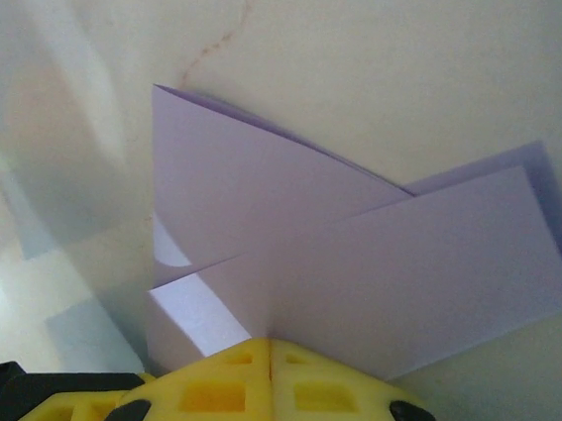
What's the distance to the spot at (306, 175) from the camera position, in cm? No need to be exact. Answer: 7
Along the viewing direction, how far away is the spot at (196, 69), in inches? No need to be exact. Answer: 3
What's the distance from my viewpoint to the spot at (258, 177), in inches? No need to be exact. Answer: 3
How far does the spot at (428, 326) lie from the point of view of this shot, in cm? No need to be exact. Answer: 7
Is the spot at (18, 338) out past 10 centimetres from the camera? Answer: yes
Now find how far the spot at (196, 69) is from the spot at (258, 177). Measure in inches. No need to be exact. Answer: 1
